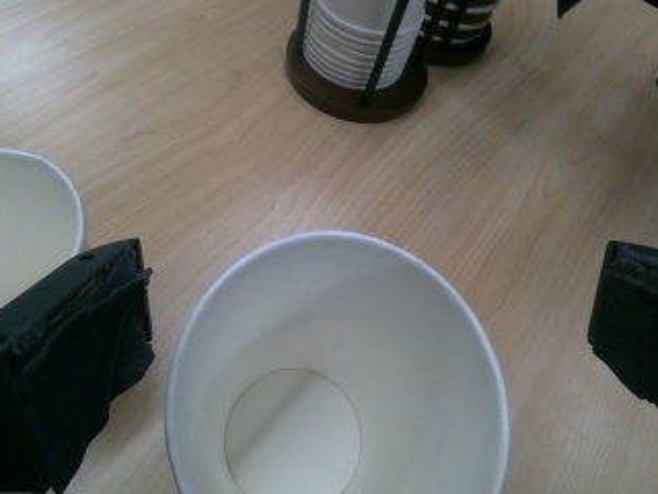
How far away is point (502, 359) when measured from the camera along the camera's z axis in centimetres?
24.4

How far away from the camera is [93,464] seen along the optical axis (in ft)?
0.603

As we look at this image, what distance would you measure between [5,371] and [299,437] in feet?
0.517

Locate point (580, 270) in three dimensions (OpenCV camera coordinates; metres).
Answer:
(0.160, 0.015, 0.285)

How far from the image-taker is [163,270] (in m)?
0.232

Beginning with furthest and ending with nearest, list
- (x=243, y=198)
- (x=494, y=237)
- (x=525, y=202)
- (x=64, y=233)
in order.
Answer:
1. (x=525, y=202)
2. (x=494, y=237)
3. (x=243, y=198)
4. (x=64, y=233)

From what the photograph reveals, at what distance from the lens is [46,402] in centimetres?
6.1

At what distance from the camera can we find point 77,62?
0.963 feet

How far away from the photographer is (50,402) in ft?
0.203

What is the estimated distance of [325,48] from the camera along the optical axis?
29.3cm

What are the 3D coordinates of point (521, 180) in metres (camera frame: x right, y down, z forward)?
(0.136, -0.047, 0.316)

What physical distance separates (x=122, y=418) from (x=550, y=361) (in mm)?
221

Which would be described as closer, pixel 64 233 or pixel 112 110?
pixel 64 233

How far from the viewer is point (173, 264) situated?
0.235 metres

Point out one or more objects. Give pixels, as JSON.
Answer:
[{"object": "unprinted brown paper cup", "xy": [340, 361]}]

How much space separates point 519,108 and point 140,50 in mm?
289

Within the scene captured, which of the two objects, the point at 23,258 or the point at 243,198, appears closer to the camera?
the point at 23,258

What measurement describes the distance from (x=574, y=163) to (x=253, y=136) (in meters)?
0.237
